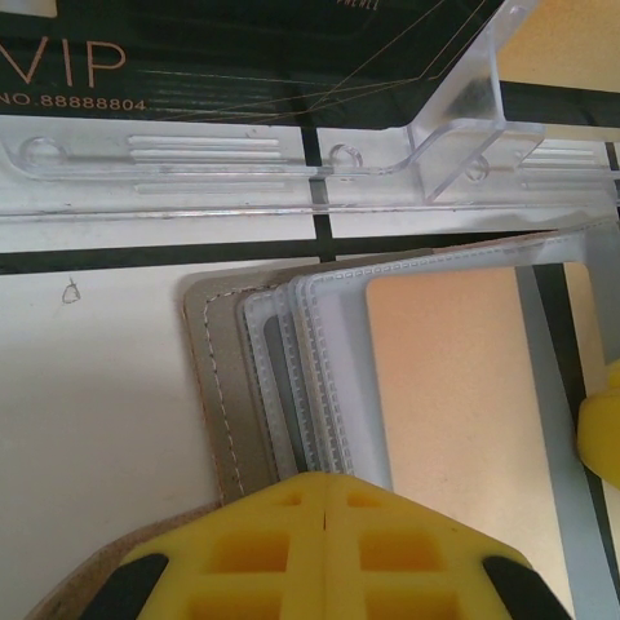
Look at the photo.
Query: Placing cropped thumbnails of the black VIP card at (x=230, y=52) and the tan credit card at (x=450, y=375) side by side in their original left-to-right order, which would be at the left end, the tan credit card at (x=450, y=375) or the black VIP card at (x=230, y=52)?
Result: The black VIP card
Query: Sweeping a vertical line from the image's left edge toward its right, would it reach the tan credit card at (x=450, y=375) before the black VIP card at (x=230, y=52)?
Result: No
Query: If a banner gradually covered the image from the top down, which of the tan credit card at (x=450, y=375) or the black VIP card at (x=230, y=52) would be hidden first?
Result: The black VIP card
